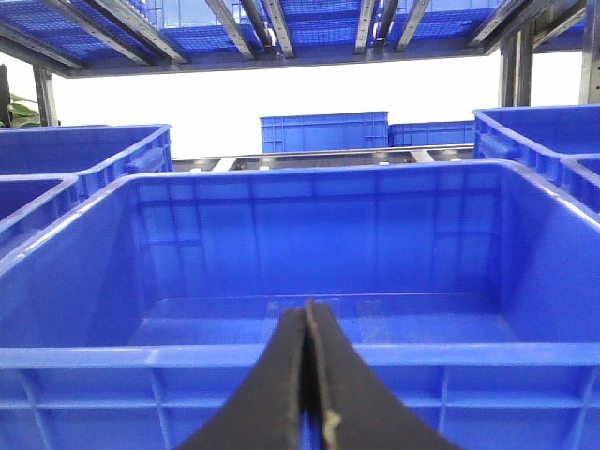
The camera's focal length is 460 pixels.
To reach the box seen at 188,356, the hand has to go left.
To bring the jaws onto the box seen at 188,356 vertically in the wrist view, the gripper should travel 7.1 cm down.
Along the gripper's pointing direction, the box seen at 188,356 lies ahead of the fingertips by 8.6 cm.
